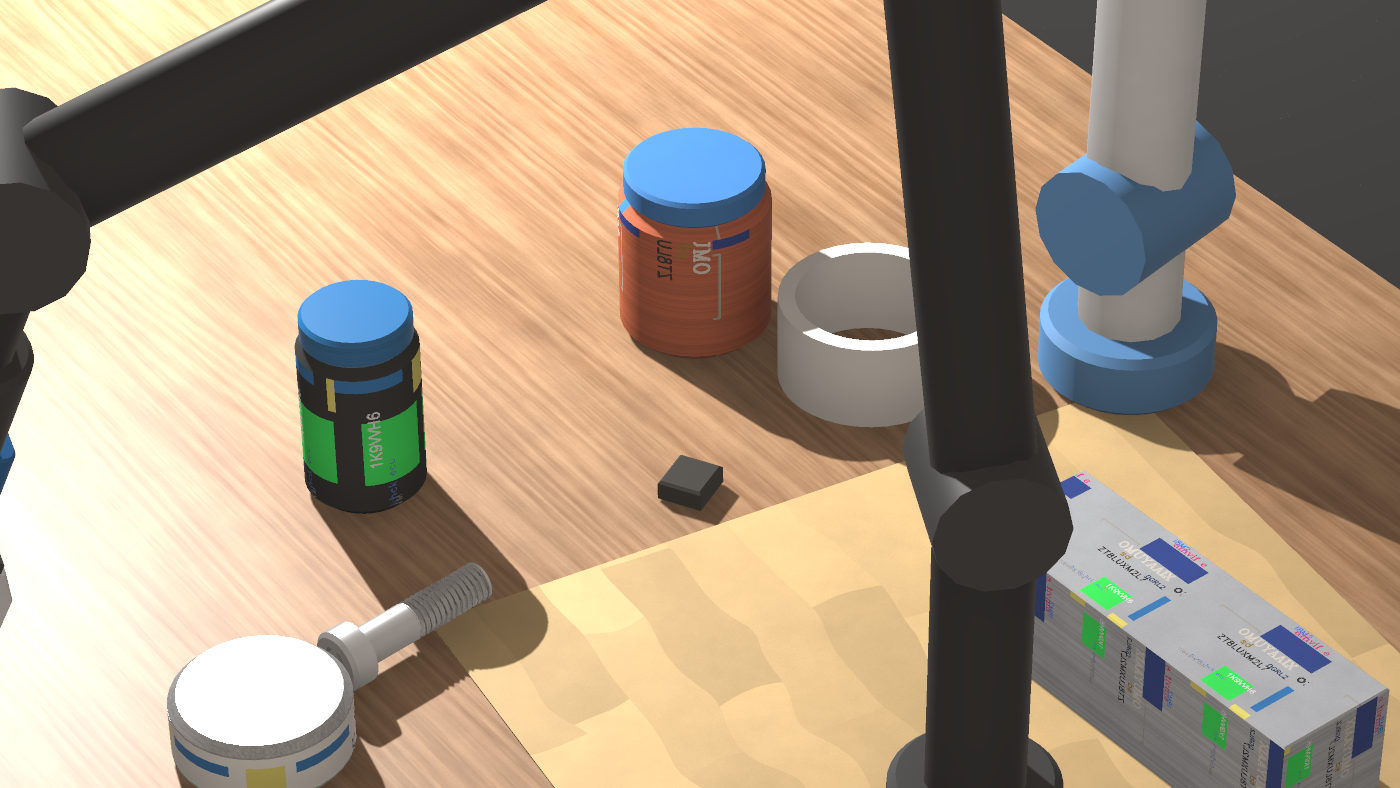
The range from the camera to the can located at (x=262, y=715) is 2.0 metres.
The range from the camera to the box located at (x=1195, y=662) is 2.0 metres.
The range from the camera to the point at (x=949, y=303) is 1.8 metres.
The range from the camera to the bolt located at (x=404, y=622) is 2.1 metres.
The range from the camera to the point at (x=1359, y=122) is 2.5 metres.
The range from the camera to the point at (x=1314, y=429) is 2.2 metres.
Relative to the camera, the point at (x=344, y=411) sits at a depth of 2.1 metres.
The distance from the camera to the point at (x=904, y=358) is 2.2 metres.
